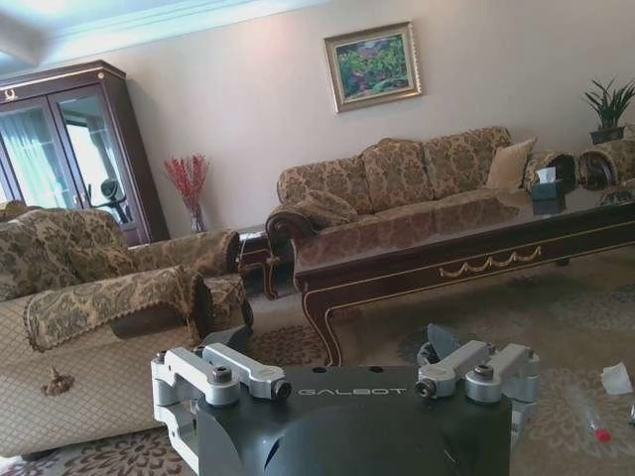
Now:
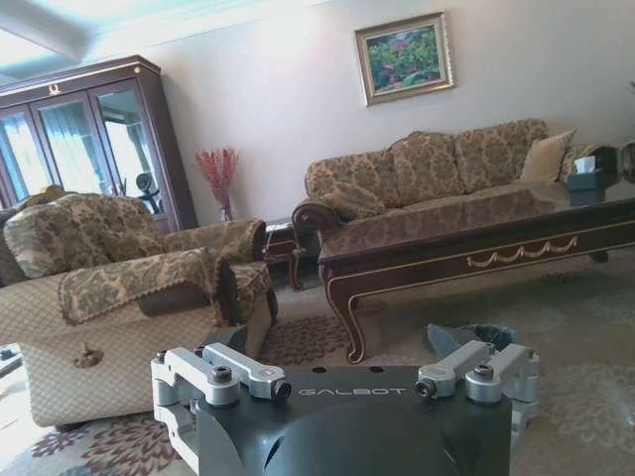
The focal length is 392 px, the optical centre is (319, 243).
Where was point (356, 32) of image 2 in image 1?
[325, 40]
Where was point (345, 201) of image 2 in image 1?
[318, 209]
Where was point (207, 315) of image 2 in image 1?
[183, 335]
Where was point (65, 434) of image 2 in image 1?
[33, 464]
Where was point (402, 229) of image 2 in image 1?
[374, 235]
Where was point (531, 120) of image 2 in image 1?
[495, 128]
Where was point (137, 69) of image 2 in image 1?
[101, 75]
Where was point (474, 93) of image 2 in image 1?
[441, 101]
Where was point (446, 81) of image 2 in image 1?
[415, 89]
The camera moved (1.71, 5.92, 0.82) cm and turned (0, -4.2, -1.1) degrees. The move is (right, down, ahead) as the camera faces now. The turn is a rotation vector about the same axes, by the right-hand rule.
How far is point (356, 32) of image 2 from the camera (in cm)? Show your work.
Same point in image 1: (325, 40)
Lens distortion: small
Corrected for the turn = (325, 40) rotated by (0, 4.2, 1.1) degrees = (358, 40)
Disparity in y = 40 − 32 = 8 px, too small to triangulate
Depth ≈ 339.6 cm
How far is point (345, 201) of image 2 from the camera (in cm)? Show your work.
Same point in image 1: (318, 209)
Lens distortion: small
Corrected for the turn = (318, 209) rotated by (0, 4.2, 1.1) degrees = (347, 209)
Disparity in y = 209 − 201 = 8 px, too small to triangulate
Depth ≈ 287.9 cm
